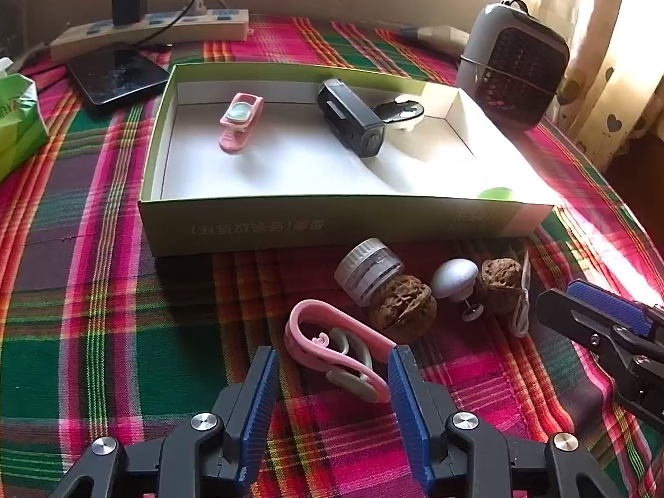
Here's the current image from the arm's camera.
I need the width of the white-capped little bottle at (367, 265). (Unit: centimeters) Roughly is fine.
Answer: 3
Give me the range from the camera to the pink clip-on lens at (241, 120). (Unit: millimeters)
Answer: 186
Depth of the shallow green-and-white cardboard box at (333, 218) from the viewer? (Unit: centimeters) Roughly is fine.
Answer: 16
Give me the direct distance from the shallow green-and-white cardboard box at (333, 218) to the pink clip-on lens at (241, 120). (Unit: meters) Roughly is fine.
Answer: 0.09
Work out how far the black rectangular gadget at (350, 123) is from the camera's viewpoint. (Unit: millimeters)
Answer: 213
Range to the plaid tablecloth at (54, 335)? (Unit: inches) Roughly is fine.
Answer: 4
